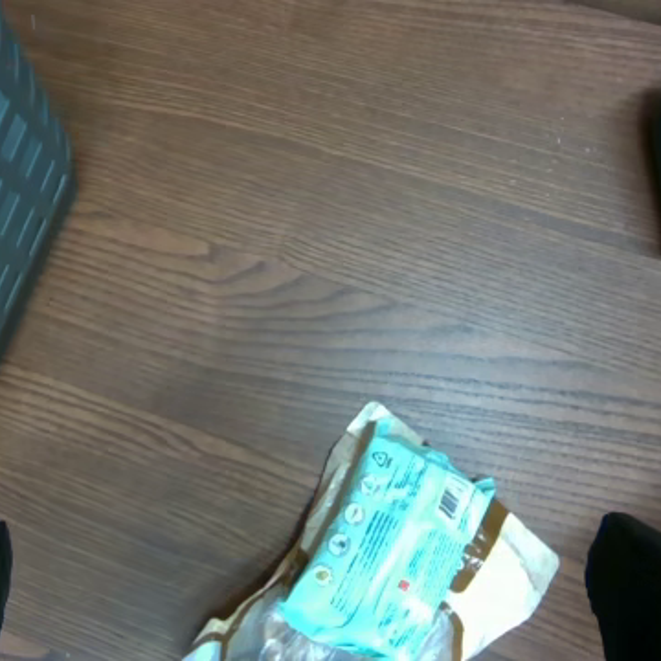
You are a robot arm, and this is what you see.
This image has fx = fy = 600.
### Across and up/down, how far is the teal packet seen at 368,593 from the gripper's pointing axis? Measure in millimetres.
45 millimetres right / 203 millimetres down

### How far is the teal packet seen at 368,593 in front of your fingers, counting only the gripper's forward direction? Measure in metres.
About 0.162 metres

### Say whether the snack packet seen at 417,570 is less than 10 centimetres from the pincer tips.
No

